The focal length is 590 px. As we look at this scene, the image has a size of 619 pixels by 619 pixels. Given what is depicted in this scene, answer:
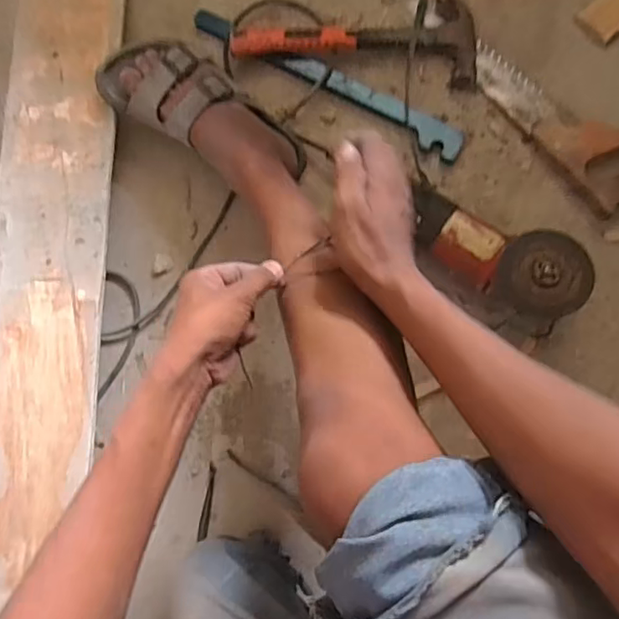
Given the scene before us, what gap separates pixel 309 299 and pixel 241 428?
0.296 metres

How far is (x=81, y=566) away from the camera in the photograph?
1.127 ft

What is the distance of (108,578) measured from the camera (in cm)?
34.8

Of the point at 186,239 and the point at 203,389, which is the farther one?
the point at 186,239

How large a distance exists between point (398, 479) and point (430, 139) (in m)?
0.515

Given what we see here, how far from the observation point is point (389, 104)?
762mm

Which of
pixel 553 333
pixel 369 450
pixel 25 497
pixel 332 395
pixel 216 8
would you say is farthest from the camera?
pixel 216 8

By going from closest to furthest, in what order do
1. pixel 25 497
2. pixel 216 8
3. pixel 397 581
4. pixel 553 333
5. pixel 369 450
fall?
pixel 397 581 → pixel 369 450 → pixel 25 497 → pixel 553 333 → pixel 216 8

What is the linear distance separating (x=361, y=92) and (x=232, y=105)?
17.9 cm

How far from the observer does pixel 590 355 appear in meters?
0.704

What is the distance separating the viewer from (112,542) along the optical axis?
357mm

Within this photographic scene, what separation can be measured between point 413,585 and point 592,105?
667mm

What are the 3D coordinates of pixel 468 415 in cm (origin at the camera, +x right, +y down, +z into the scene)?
(10.6, 7.2, 38.7)

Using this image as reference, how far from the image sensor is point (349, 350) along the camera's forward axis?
17.33 inches

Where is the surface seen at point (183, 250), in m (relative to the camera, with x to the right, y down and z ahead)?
(-0.163, -0.072, 0.763)

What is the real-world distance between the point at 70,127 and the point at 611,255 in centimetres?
68.1

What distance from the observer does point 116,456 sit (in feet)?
1.243

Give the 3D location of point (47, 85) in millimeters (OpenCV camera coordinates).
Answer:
(-334, -280, 765)

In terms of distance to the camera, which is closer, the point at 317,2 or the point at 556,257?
the point at 556,257

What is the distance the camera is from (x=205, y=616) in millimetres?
528

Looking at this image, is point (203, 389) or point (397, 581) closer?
point (397, 581)

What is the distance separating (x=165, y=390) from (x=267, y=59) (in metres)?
0.545

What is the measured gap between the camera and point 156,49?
28.40 inches
